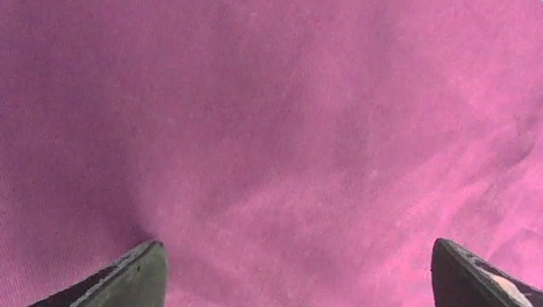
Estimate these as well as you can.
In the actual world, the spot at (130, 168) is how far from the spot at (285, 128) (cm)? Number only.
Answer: 4.9
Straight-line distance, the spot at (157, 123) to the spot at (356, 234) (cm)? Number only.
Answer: 8.5
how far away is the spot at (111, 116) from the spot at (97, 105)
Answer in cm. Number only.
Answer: 0.5
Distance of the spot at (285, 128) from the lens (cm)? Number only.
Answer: 16.3
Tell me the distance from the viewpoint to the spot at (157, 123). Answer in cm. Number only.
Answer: 14.8
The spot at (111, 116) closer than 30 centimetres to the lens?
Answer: yes
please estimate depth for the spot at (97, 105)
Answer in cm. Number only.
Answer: 14.1
